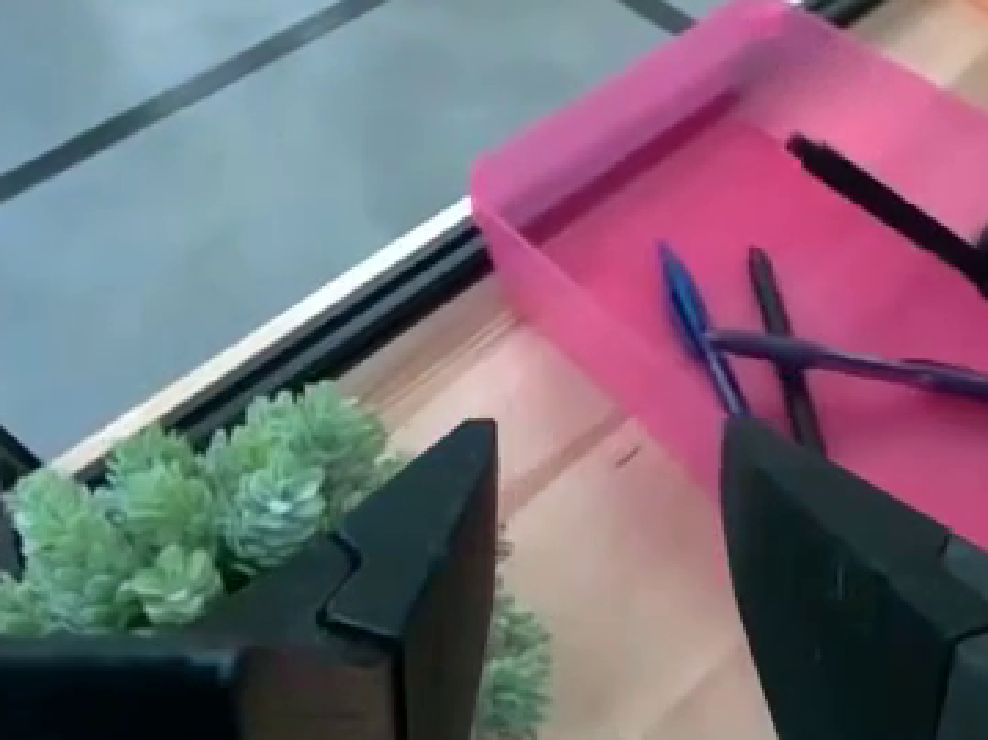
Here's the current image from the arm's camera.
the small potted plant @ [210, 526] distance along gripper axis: 79 millimeters
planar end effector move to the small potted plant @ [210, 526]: 87 millimeters left; 61 millimeters down
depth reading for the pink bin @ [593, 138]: 410 millimeters
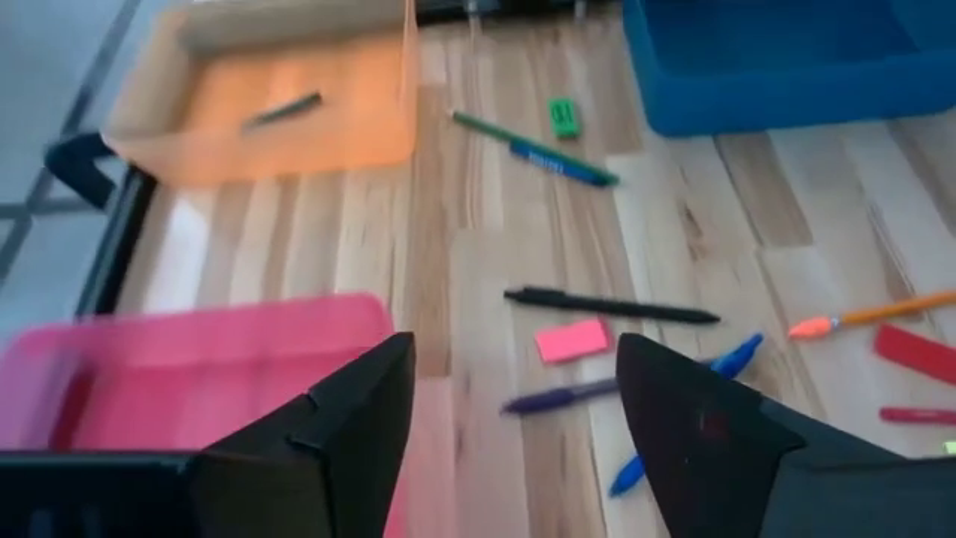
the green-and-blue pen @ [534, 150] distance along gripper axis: 328 millimeters
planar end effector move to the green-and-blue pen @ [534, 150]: 34 millimeters right; 13 millimeters up
